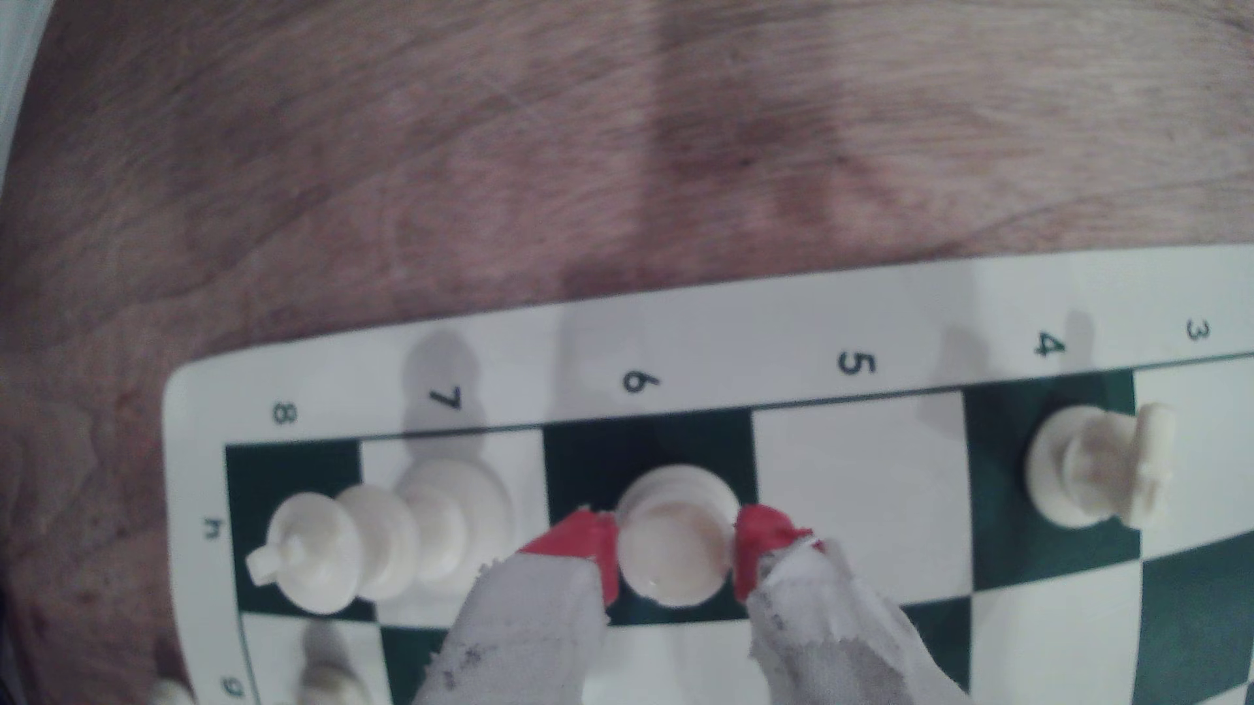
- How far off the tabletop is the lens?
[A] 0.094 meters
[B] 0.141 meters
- B
